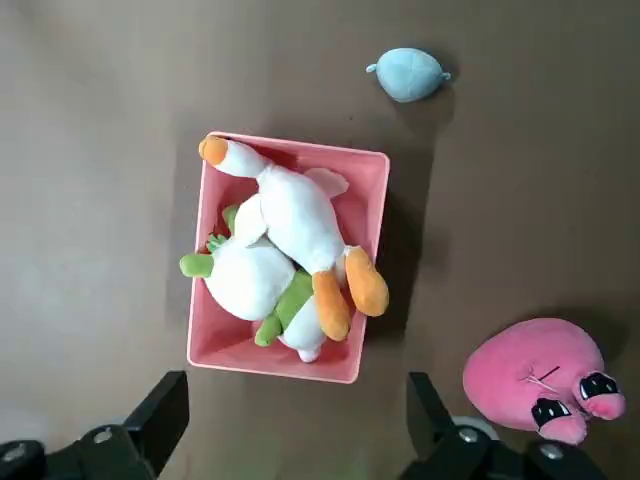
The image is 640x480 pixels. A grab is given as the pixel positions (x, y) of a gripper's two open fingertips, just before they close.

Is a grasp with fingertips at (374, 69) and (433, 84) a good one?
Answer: No

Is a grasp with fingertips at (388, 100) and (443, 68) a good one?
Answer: Yes

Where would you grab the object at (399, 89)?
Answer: [[379, 87], [435, 56]]

